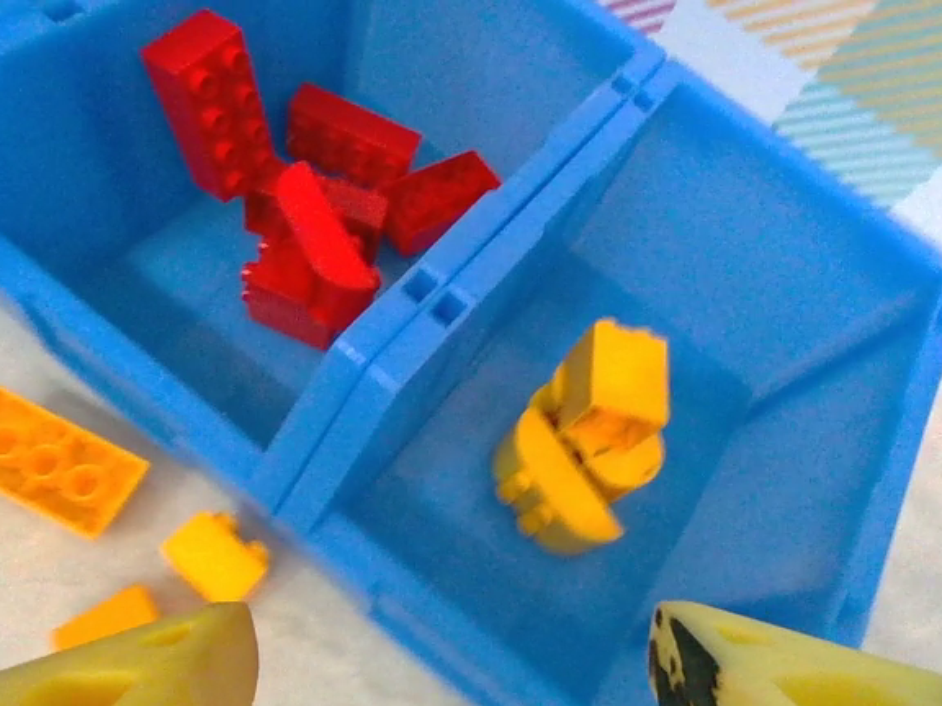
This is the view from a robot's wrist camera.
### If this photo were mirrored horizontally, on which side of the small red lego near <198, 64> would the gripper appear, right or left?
Left

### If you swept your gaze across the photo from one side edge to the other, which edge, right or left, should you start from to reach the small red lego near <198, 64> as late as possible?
Right

